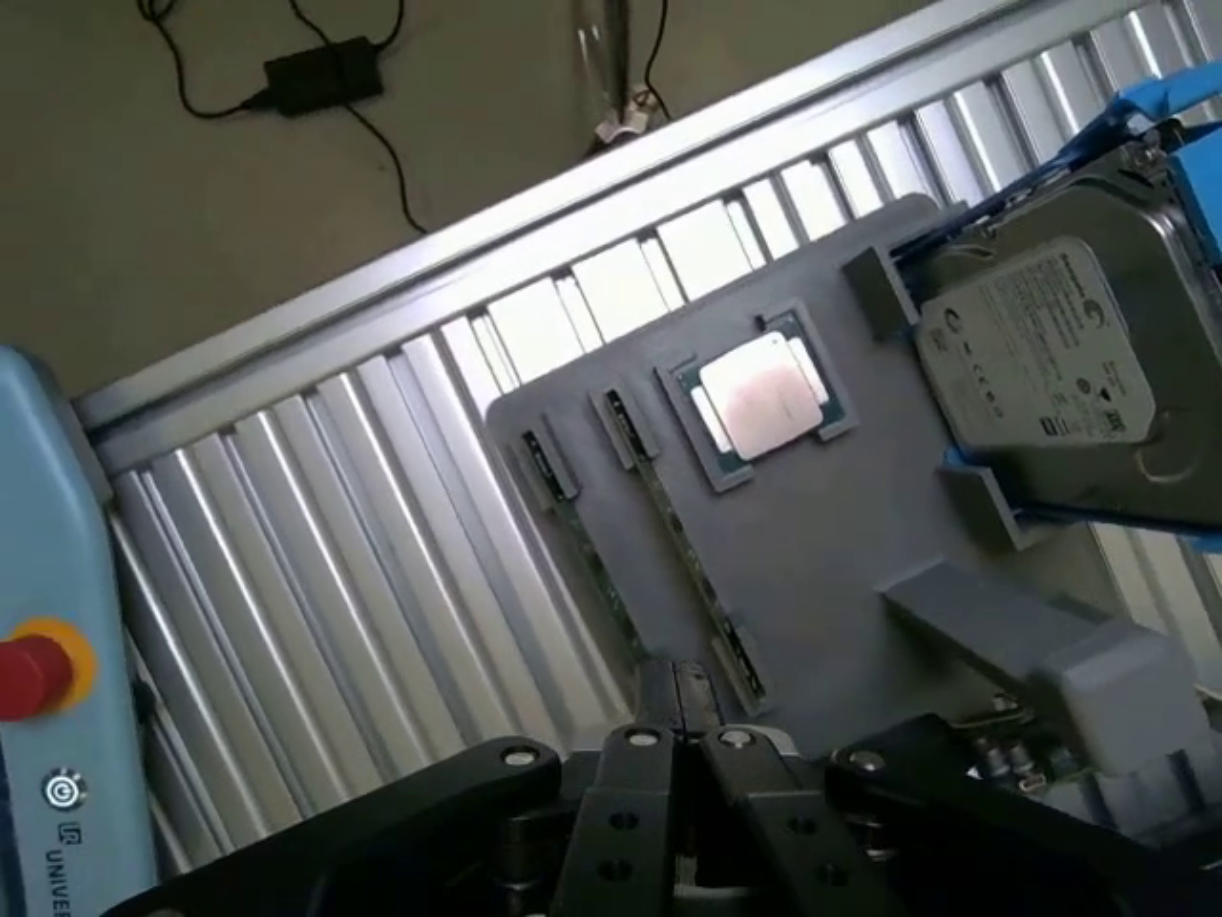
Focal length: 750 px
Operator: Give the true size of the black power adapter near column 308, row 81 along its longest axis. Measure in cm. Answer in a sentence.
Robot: Judging from the image, the black power adapter near column 308, row 81 is about 18.1 cm long.
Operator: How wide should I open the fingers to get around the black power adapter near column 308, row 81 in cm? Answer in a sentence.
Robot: The width of the black power adapter near column 308, row 81 is 9.0 cm.
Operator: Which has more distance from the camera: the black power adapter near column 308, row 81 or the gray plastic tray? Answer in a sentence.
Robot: Measured from the camera, the farther of the gray plastic tray and the black power adapter near column 308, row 81 is the black power adapter.
